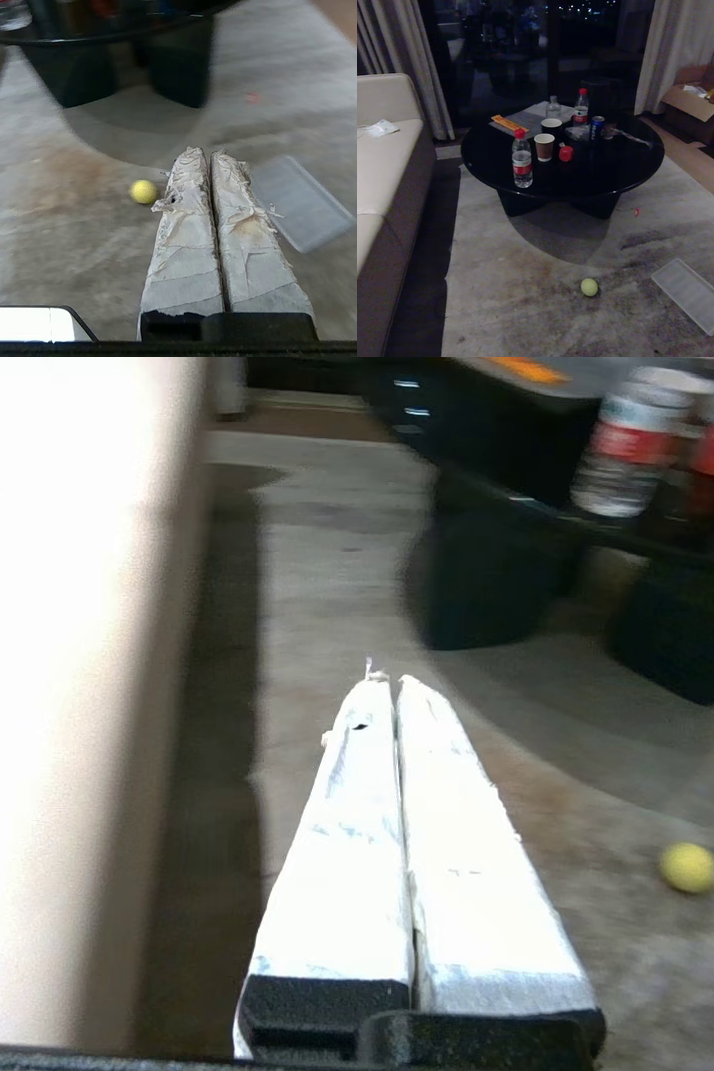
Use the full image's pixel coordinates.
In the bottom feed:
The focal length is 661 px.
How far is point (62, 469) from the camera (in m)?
0.693
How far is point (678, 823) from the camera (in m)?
1.004
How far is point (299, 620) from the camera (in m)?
1.254
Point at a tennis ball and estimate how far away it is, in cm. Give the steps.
Pixel: (689, 866)
Endpoints: (684, 894), (695, 843)
Apparent size = √((695 − 684)² + (894 − 843)²) = 52 px
Physical size ≈ 7.1 cm
Distance from the camera = focal length × physical size ÷ apparent size = 661 × 7.1 ÷ 52 = 90.3 cm
